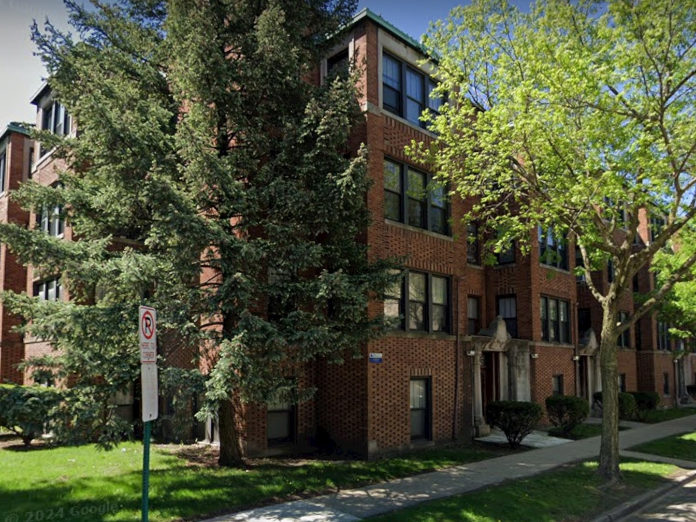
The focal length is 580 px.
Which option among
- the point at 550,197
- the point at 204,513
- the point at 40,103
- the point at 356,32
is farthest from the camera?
the point at 40,103

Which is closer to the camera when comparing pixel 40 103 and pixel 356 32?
pixel 356 32

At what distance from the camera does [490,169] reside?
12.5 metres

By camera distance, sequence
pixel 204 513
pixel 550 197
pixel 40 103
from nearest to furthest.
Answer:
pixel 204 513
pixel 550 197
pixel 40 103

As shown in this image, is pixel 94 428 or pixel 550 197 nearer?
pixel 94 428

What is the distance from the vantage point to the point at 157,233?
9996 millimetres

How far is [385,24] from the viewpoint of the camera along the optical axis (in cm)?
1488

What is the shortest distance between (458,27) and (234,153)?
6.11 metres

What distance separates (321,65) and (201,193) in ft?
23.5

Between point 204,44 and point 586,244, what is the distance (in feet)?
28.5

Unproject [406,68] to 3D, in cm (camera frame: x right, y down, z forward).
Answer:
(160, -522, 1579)

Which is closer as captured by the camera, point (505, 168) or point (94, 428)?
point (94, 428)

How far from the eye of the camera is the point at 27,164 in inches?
834

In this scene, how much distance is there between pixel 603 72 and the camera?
426 inches

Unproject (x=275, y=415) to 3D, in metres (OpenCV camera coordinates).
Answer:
(-1.70, 3.63, 13.64)

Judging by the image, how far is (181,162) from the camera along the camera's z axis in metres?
11.1

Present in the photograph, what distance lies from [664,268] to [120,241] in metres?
20.5

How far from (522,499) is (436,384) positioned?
5826 millimetres

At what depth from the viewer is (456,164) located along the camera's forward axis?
13.5 meters

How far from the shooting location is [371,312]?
13689mm

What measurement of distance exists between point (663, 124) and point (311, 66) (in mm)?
7237

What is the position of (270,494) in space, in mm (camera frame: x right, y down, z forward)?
(-1263, 3834, 9556)

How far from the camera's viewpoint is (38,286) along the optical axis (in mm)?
19054
